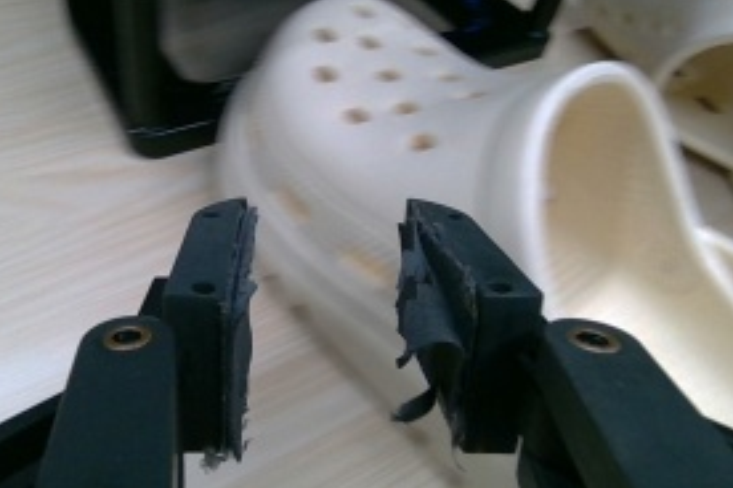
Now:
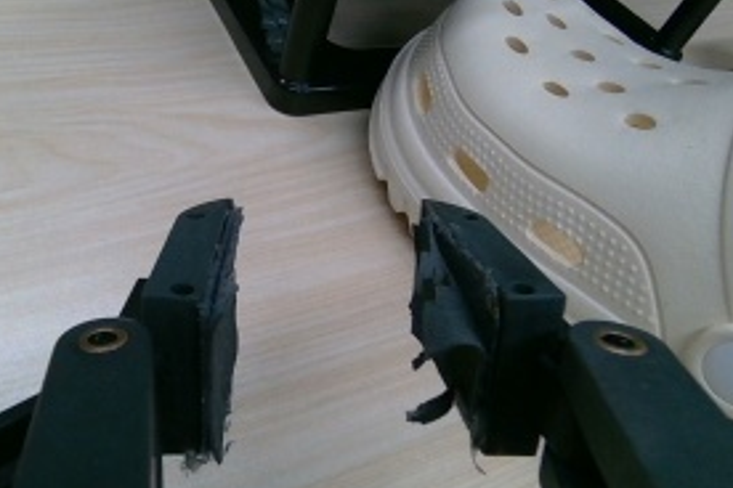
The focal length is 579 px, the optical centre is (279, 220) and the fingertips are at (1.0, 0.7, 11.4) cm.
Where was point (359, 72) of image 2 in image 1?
[212, 108]
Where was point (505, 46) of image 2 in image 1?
[312, 77]
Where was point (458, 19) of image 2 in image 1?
[272, 56]
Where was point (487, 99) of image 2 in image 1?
[293, 134]
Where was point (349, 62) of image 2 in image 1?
[202, 99]
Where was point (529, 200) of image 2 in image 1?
[340, 226]
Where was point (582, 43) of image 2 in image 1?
[390, 62]
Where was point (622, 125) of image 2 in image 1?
[404, 149]
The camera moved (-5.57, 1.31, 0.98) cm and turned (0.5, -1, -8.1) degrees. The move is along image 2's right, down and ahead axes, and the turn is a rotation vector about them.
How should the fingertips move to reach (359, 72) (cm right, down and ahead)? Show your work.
Match in image 1: (212, 108)
Lens distortion: small
Corrected for the turn = (212, 108) rotated by (-0.5, 1, 8.1) degrees = (238, 106)
Parallax in x = 238 - 359 = -121 px
Pixels from centre = 238 - 279 = -41 px
Depth = (focal length * move right - pixels from centre * move ahead) / parallax = (579 * (-5.57) - (-41) * 0.98) / (-121) = (-3225.03 - (-40.18)) / (-121) = -3184.85 / (-121) = 26.3 cm
Right of the camera = (x - centre x) * depth / focal length = (359 - 279) * 26.3 / 579 = 3.6 cm
Down from the camera = (y - centre y) * depth / focal length = (72 - 220) * 26.3 / 579 = -6.7 cm
From the fingertips = (right, down, depth) - fingertips = (3.6, -6.7, 26.3) - (1.0, 0.7, 11.4) = (2.6, -7.4, 14.9) cm
Between the fingers? no
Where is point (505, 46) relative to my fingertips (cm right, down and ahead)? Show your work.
Match in image 1: (312, 77)
Lens distortion: small
Corrected for the turn = (312, 77) rotated by (-0.5, 1, 8.1) degrees = (341, 89)
Parallax in x = 341 - 505 = -164 px
Pixels from centre = 341 - 279 = 62 px
Depth = (focal length * move right - pixels from centre * move ahead) / parallax = (579 * (-5.57) - 62 * 0.98) / (-164) = (-3225.03 - 60.76) / (-164) = -3285.79 / (-164) = 20.0 cm
Right of the camera = (x - centre x) * depth / focal length = (505 - 279) * 20.0 / 579 = 7.8 cm
Down from the camera = (y - centre y) * depth / focal length = (46 - 220) * 20.0 / 579 = -6.0 cm
From the fingertips = (right, down, depth) - fingertips = (7.8, -6.0, 20.0) - (1.0, 0.7, 11.4) = (6.8, -6.7, 8.6) cm
Between the fingers? no
